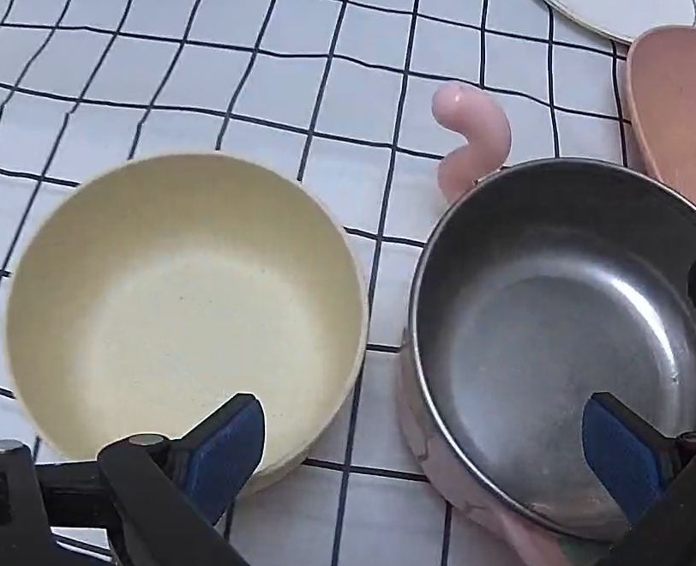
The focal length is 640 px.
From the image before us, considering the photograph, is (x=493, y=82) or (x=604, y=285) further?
(x=493, y=82)

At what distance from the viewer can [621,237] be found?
205 millimetres

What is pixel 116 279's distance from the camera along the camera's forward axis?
20.9cm

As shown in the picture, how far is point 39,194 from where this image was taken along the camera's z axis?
25.2cm

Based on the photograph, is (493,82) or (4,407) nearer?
(4,407)

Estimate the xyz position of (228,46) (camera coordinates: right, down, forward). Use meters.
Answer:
(-0.060, -0.113, 0.294)

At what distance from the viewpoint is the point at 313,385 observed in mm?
205

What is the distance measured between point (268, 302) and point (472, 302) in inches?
2.69

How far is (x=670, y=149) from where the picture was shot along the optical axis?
285 mm

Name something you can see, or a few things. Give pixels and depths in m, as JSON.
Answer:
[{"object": "cream bowl", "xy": [183, 306], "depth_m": 0.215}, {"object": "table", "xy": [3, 40], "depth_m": 0.286}, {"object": "steel bowl", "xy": [591, 340], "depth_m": 0.200}, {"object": "curled handle", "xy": [475, 135], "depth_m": 0.201}]

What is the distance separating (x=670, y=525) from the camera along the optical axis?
0.227 ft

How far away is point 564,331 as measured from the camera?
0.656 feet

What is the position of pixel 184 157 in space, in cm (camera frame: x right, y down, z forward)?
(-5.3, -4.0, 20.0)

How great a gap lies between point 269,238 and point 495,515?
11.3 centimetres

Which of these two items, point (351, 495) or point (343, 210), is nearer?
point (351, 495)

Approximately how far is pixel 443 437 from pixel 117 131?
0.199 m

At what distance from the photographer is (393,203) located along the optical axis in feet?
0.869
